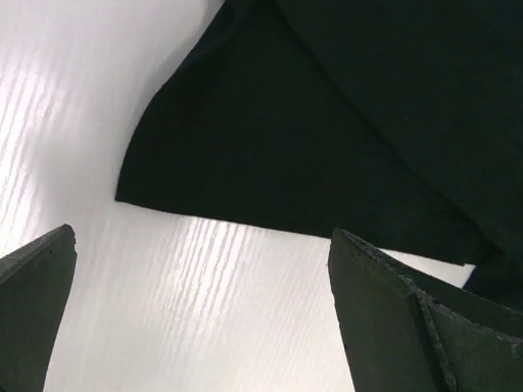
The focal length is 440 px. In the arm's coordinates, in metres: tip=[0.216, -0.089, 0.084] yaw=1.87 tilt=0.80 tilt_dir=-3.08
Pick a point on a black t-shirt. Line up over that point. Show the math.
Black t-shirt: pixel (427, 62)
Where the gripper would land: (165, 204)
Error right in the picture: about 0.143 m
Error up in the picture: about 0.076 m
Picture right, in the arm's axes = (cos(yaw), sin(yaw)) = (cos(1.87), sin(1.87)) = (-0.295, 0.956)
Picture up, in the arm's axes = (-sin(yaw), cos(yaw)) = (-0.956, -0.295)
Move = error right * picture right + error up * picture up = 0.143 * (-0.295, 0.956) + 0.076 * (-0.956, -0.295) = (-0.115, 0.114) m
Goal = tip + move = (0.216, -0.089) + (-0.115, 0.114) = (0.101, 0.025) m
Distance to move = sqrt((-0.115)^2 + 0.114^2) = 0.162 m
Already lined up (within 0.02 m)? 0.162 >= 0.02, so no
